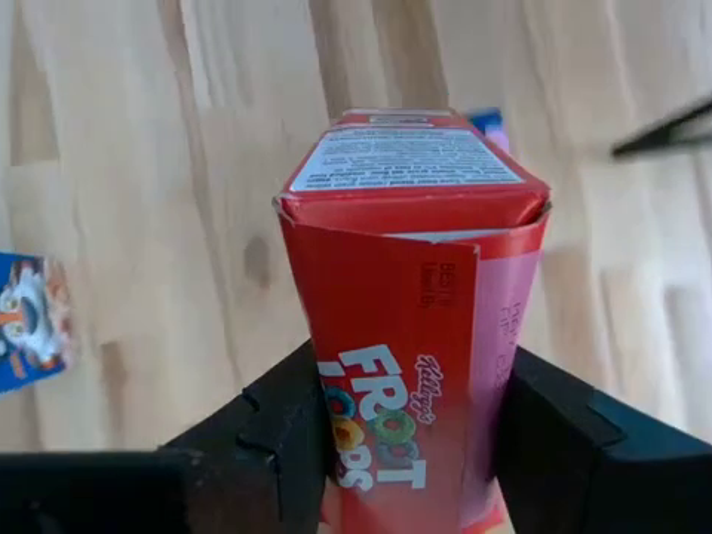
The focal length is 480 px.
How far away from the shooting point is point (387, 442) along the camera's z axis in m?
0.08

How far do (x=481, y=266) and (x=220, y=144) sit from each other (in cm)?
29.9

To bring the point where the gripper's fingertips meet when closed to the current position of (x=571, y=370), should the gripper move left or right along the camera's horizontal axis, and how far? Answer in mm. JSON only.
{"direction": "right", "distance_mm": 145}

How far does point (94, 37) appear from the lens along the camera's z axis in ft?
1.08

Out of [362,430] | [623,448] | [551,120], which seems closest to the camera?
[623,448]

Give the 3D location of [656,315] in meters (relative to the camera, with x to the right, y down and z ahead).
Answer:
(0.224, 0.036, 0.354)

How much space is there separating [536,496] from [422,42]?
339 millimetres

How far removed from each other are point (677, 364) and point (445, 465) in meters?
0.35

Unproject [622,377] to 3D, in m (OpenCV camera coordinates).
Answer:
(0.196, 0.082, 0.350)

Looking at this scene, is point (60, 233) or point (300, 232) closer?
point (300, 232)

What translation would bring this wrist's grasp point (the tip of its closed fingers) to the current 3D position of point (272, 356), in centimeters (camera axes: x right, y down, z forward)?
(-7.0, 4.3, 22.2)

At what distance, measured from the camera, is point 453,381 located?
77 millimetres

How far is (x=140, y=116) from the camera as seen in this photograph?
0.33 m

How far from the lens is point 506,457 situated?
8.5cm

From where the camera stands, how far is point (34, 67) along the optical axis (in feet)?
1.07

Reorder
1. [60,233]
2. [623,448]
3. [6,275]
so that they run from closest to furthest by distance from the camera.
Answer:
[623,448] → [6,275] → [60,233]

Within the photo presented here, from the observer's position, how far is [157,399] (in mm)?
324

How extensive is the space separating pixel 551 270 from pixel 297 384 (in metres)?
0.31

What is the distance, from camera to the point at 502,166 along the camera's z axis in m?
0.08

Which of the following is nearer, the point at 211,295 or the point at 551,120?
the point at 211,295

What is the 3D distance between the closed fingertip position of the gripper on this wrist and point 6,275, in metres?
0.26

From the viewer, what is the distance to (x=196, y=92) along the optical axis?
0.33 m

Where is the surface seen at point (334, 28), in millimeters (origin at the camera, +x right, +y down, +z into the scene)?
(-15, -170, 343)

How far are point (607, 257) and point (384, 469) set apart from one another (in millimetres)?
326

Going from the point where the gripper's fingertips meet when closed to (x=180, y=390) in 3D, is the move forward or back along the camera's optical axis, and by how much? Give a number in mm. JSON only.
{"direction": "forward", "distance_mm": 216}

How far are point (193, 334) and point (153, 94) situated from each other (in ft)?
0.55
